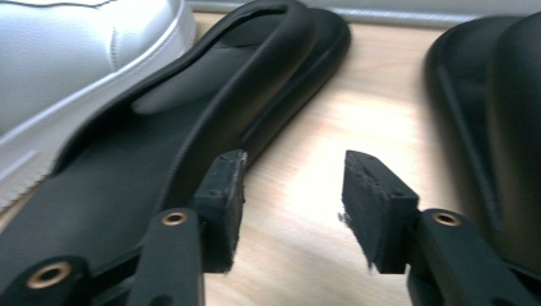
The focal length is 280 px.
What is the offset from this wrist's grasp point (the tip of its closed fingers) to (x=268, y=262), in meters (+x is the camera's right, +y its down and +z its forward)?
(-0.009, 0.041, 0.014)

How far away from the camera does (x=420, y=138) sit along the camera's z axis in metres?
0.156

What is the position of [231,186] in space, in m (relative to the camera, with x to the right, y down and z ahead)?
(-0.011, 0.009, 0.079)

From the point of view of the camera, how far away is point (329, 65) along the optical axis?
7.54 inches

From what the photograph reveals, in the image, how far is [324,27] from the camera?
210 mm

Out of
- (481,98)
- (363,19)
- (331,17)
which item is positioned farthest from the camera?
(363,19)

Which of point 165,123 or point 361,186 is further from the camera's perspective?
point 165,123

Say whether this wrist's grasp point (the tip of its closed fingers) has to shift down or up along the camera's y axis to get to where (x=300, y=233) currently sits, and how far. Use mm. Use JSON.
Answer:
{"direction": "down", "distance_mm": 30}

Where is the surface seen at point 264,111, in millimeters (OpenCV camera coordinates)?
(-3, -24, 156)

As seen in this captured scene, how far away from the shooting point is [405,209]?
0.070 metres

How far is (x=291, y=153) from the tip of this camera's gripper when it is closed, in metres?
0.054

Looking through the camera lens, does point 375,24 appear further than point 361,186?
Yes

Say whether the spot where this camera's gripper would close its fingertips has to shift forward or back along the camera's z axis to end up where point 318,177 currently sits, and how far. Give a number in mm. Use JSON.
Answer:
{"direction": "forward", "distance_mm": 39}

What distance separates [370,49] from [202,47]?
0.434 ft

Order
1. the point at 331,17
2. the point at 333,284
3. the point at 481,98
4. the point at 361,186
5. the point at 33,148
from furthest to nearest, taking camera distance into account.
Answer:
the point at 331,17
the point at 33,148
the point at 481,98
the point at 333,284
the point at 361,186

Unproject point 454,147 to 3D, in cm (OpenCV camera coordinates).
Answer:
(9.3, -0.3, 13.8)

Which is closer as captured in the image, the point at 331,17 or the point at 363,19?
the point at 331,17

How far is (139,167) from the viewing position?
0.535ft

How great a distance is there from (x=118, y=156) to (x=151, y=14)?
0.431 ft

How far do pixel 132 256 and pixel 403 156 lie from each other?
138 mm

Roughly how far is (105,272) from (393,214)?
71 millimetres

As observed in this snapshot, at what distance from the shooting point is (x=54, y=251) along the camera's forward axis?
0.125 metres

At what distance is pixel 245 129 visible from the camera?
0.486 ft

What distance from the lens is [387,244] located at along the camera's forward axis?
0.073 meters

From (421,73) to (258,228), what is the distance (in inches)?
6.09

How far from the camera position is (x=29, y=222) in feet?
0.495

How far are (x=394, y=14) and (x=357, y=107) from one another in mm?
117
